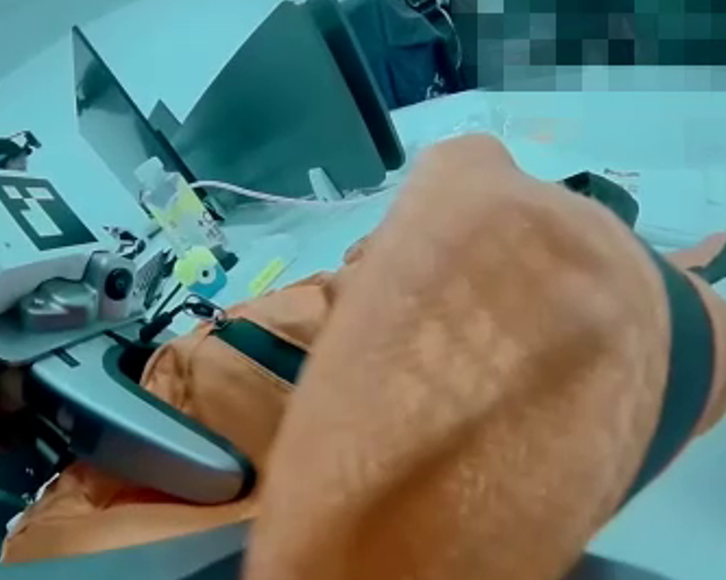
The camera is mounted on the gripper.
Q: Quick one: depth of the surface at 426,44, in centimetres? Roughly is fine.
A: 87 centimetres
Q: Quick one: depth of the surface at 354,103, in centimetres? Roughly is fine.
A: 36 centimetres
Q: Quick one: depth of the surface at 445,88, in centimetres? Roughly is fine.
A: 96 centimetres
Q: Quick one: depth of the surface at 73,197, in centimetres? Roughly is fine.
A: 191 centimetres
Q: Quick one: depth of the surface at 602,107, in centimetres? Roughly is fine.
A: 38 centimetres
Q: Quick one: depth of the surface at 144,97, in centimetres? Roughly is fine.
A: 205 centimetres
